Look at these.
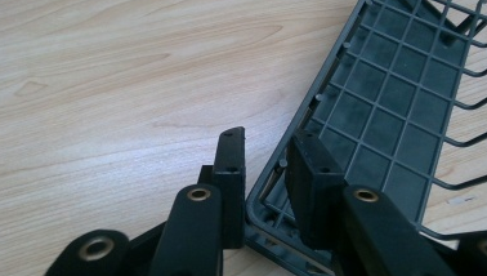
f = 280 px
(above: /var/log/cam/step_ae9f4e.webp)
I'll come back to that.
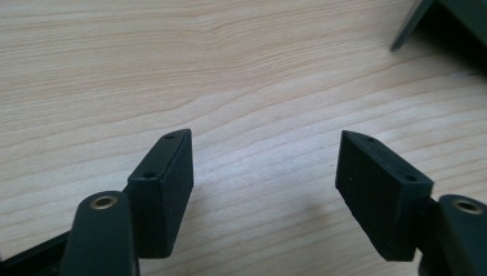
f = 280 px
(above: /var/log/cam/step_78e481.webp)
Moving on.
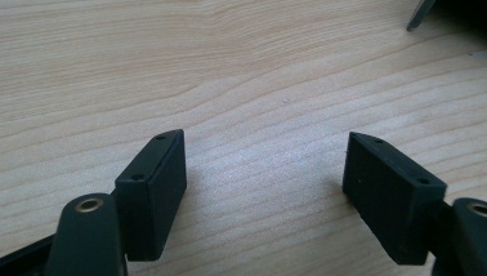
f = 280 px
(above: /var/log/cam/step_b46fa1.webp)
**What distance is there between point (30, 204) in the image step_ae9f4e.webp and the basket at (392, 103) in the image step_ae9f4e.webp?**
25.2 centimeters

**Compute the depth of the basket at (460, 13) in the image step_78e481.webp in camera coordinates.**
13.7 centimeters

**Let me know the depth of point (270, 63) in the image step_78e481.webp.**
15.4 centimeters

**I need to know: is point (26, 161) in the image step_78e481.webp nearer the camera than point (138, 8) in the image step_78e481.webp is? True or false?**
True

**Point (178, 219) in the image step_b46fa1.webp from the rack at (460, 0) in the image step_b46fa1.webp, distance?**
20.2 centimeters

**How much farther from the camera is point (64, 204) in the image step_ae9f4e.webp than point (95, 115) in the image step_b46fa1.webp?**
4.6 centimeters

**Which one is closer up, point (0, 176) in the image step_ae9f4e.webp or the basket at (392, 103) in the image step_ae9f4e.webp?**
Point (0, 176) in the image step_ae9f4e.webp

